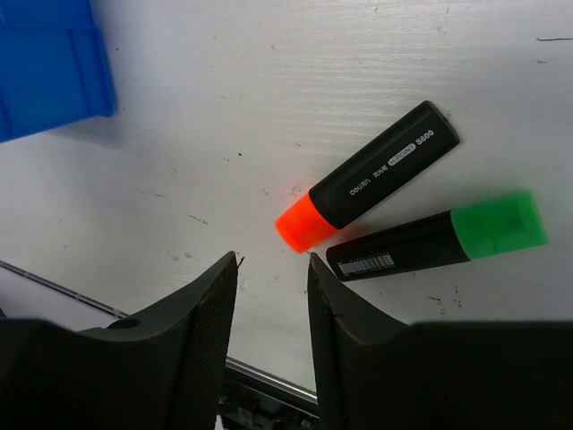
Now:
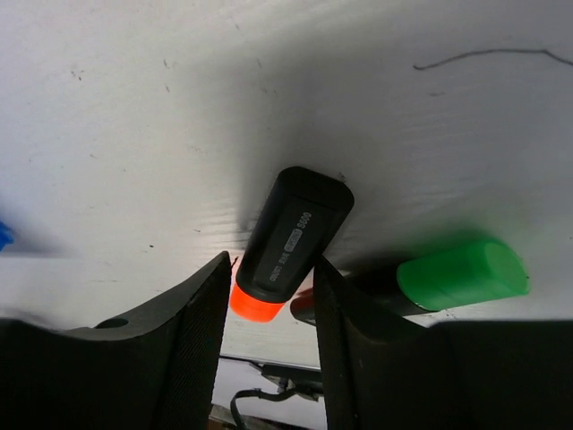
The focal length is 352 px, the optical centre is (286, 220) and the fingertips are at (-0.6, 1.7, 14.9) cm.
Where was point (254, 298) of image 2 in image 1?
[318, 212]
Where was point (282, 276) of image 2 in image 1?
[362, 193]
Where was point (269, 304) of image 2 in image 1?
[327, 223]
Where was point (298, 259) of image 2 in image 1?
[389, 177]
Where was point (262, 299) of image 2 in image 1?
[324, 215]
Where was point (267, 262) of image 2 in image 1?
[359, 173]
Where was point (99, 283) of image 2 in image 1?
[151, 193]
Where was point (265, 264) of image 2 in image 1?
[355, 176]
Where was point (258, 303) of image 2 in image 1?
[318, 219]
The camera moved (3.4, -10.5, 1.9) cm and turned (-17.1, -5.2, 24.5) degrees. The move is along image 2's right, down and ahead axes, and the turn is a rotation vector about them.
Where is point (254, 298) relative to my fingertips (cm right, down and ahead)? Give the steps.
Same point in image 1: (318, 212)
Lens distortion: small
Without the rotation = (318, 212) rotated by (17.1, 5.2, -24.5) degrees = (323, 84)
Parallax in y = 84 - 298 = -214 px
Pixels from centre = 84 - 220 = -136 px
Depth = (focal length * move down - pixels from centre * move ahead) / parallax = (352 * (-10.5) - (-136) * 1.9) / (-214) = (-3696 - (-258.4)) / (-214) = -3437.6 / (-214) = 16.1 cm
Right of the camera = (x - centre x) * depth / focal length = (254 - 286) * 16.1 / 352 = -1.5 cm
Down from the camera = (y - centre y) * depth / focal length = (298 - 220) * 16.1 / 352 = 3.6 cm
Offset = (right, down, depth) - fingertips = (-1.5, 3.6, 16.1) - (-0.6, 1.7, 14.9) = (-0.9, 1.9, 1.2) cm
Would closing now pinch that exact spot? no
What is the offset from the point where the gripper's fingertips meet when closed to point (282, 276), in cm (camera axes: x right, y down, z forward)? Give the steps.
Same point in image 1: (362, 193)
Lens distortion: small
Without the rotation = (362, 193) rotated by (17.1, 5.2, -24.5) degrees = (359, 42)
Parallax in y = 42 - 276 = -234 px
Pixels from centre = 42 - 220 = -178 px
Depth = (focal length * move down - pixels from centre * move ahead) / parallax = (352 * (-10.5) - (-178) * 1.9) / (-234) = (-3696 - (-338.2)) / (-234) = -3357.8 / (-234) = 14.3 cm
Right of the camera = (x - centre x) * depth / focal length = (282 - 286) * 14.3 / 352 = -0.2 cm
Down from the camera = (y - centre y) * depth / focal length = (276 - 220) * 14.3 / 352 = 2.3 cm
Offset = (right, down, depth) - fingertips = (-0.2, 2.3, 14.3) - (-0.6, 1.7, 14.9) = (0.4, 0.6, -0.6) cm
Would closing now pinch that exact spot? yes
